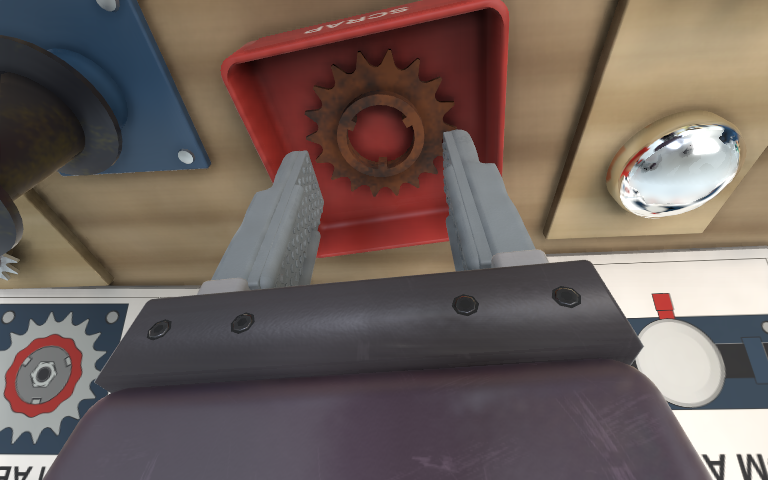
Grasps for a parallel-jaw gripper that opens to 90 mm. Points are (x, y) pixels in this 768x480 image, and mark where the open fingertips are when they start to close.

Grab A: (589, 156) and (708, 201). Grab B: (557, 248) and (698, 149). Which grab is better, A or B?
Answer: A

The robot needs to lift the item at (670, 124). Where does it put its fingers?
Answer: [[599, 213], [754, 99]]

